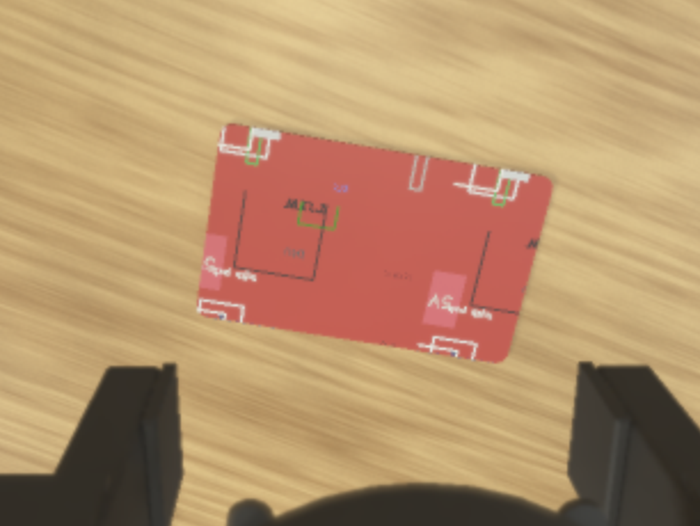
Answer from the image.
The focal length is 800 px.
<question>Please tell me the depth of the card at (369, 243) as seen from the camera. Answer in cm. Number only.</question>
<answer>20.9</answer>
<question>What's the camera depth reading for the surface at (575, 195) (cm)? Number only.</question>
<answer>20.7</answer>
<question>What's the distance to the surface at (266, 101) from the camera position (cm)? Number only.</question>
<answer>19.6</answer>
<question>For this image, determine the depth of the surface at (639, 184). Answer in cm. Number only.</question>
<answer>20.6</answer>
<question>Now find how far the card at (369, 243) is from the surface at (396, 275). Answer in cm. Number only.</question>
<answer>1.2</answer>
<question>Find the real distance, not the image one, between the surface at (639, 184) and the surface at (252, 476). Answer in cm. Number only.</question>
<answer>13.5</answer>
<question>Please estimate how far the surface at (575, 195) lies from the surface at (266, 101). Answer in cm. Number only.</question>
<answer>8.3</answer>
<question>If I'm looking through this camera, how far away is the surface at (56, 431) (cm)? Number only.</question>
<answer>22.9</answer>
